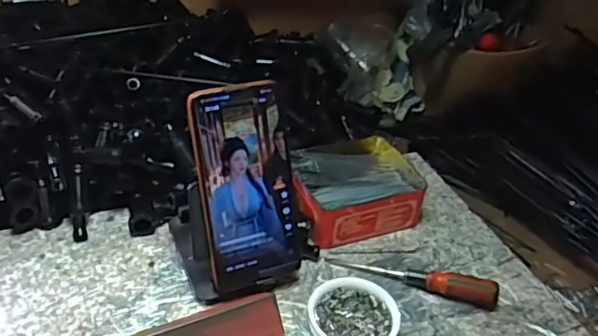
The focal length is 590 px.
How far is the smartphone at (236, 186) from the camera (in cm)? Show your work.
Edge pixels: (228, 85), (258, 284)
Physical size parallel to the image plane ≈ 16.4 cm
Apparent size = √((258 - 228)² + (284 - 85)²) = 201 px
Depth = focal length · physical size / apparent size = 590 · 16.4 / 201 = 48.1 cm
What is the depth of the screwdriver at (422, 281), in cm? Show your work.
Edge pixels: (324, 259), (496, 307)
Physical size parallel to the image plane ≈ 15.9 cm
Apparent size = √((496 - 324)² + (307 - 259)²) = 179 px
Depth = focal length · physical size / apparent size = 590 · 15.9 / 179 = 52.4 cm
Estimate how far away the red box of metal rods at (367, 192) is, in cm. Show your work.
Edge pixels: (299, 209), (424, 178)
Physical size parallel to the image plane ≈ 13.2 cm
Apparent size = √((424 - 299)² + (209 - 178)²) = 129 px
Depth = focal length · physical size / apparent size = 590 · 13.2 / 129 = 60.4 cm
